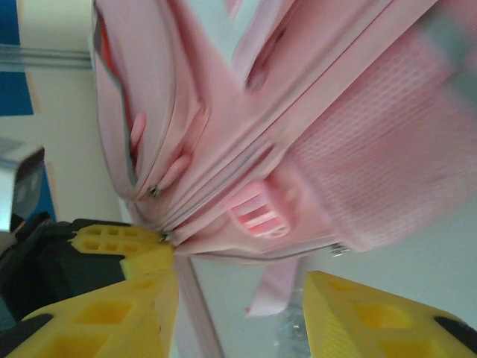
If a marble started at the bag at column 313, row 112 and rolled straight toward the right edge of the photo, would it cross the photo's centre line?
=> no
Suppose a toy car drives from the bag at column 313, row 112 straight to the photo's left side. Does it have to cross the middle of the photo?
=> yes
